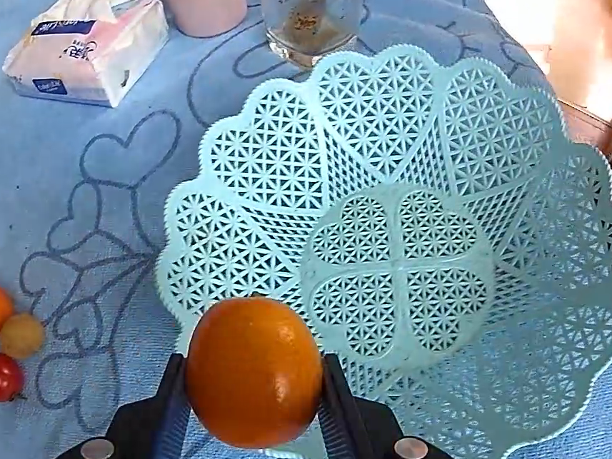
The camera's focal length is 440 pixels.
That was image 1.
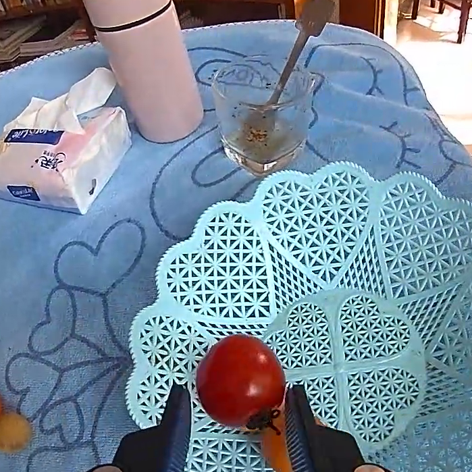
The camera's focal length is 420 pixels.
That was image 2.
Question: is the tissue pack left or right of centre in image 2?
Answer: left

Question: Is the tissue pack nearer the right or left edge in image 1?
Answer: left

